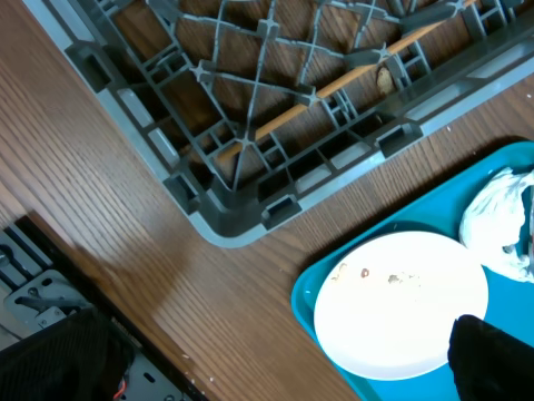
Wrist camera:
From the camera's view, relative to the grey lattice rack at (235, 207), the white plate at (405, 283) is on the right.
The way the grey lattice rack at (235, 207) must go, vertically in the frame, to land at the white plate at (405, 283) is down.
